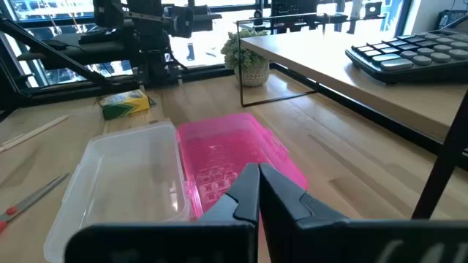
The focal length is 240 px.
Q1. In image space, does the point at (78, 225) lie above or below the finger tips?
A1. below

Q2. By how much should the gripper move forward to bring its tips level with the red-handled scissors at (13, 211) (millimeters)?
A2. 142

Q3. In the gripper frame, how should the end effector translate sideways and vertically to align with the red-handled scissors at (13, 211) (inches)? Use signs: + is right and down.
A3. (-11.3, 5.4)

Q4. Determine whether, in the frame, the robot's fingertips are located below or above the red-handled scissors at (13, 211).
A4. above

